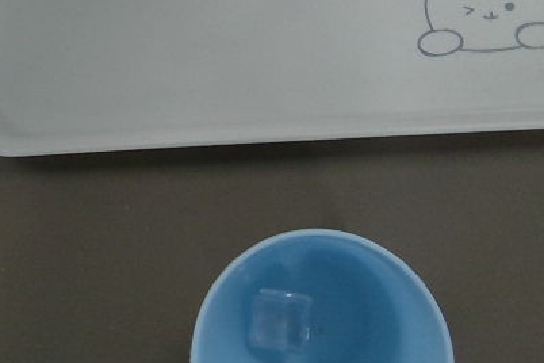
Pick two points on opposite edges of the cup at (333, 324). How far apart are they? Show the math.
Actual size ~ 7.3 cm
Edges: (196, 324), (445, 324)
Apparent size = 445 - 196 = 249 px
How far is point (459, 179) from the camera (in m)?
0.27
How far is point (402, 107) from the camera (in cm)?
27.5
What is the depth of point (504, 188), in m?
0.26
